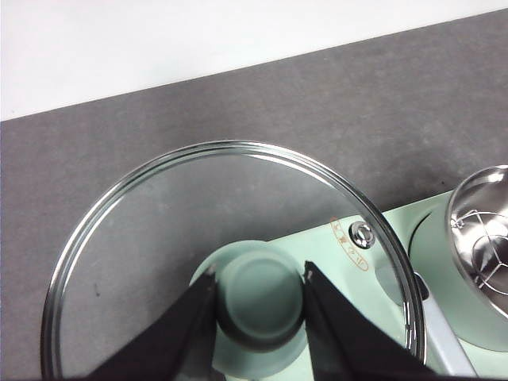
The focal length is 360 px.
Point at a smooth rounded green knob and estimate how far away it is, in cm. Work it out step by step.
Position in the image: (259, 298)
Opposite edges: (260, 250), (260, 351)
Size in the image = 351 - 250 = 101 px
Actual size ≈ 2.8 cm
Distance = focal length * actual size / size in the image = 360 * 2.8 / 101 = 10.0 cm
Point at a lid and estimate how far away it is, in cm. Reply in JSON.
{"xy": [216, 200], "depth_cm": 40.8}
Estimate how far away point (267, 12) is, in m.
0.50
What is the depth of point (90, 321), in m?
0.39
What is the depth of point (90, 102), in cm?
53.3
